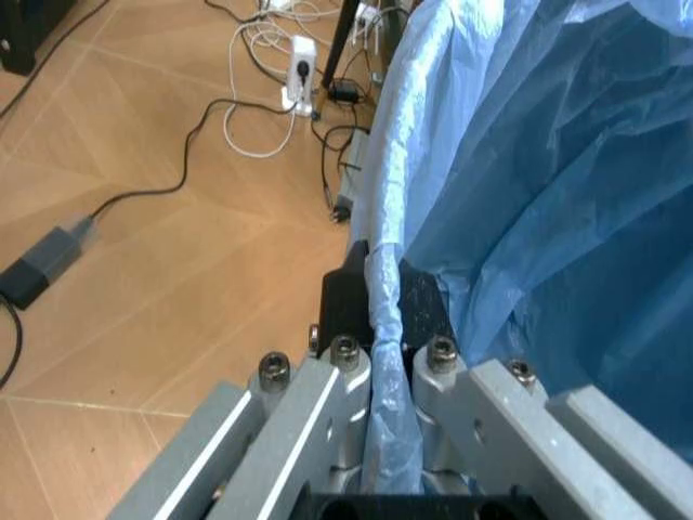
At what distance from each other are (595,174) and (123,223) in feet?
2.760

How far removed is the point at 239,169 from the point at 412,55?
2.869ft

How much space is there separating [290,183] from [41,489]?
2.221 feet

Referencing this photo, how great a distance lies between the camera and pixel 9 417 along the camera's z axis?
53.8 cm

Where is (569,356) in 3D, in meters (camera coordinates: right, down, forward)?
(0.138, 0.044, 0.216)

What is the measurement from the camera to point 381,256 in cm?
10.2

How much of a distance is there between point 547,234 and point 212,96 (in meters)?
1.044

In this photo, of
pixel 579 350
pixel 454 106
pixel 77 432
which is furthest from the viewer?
pixel 77 432

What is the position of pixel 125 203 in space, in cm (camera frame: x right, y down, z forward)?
(-49.8, -9.9, 77.8)

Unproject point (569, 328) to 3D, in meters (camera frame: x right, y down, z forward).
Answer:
(0.137, 0.031, 0.214)

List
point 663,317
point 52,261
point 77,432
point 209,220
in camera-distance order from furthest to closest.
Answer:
point 209,220 → point 52,261 → point 77,432 → point 663,317

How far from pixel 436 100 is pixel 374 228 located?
5.4cm

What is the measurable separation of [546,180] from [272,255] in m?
0.696

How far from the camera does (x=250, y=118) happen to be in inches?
41.02

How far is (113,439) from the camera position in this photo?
0.565 metres

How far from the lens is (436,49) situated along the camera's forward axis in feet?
0.406

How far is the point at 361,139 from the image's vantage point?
3.523 feet

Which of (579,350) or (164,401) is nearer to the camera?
(579,350)

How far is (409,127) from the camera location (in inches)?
4.56

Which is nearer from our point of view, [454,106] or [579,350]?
[454,106]

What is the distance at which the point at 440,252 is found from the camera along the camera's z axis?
0.235m

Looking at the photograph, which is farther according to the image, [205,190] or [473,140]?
[205,190]

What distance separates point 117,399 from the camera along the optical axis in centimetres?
59.3
